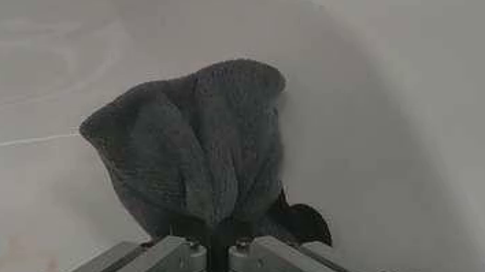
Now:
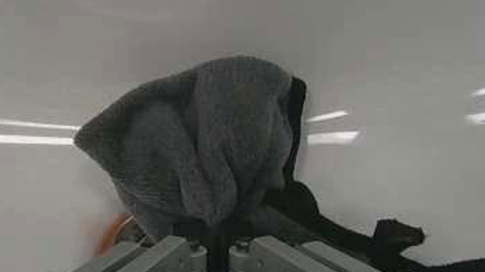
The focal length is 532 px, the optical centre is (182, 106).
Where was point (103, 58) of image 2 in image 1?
out of view
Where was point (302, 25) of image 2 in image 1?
out of view
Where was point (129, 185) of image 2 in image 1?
moved
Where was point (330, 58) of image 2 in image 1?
out of view
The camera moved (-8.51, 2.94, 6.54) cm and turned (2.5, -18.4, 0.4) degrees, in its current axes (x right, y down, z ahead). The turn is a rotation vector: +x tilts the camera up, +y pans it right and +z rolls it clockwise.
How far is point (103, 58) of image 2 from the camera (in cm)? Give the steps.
In image 1: out of view, so can't triangulate
Depth by eye ≈ 24.4 cm
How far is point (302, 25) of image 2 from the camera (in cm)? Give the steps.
In image 1: out of view, so can't triangulate
Depth by eye ≈ 22.2 cm
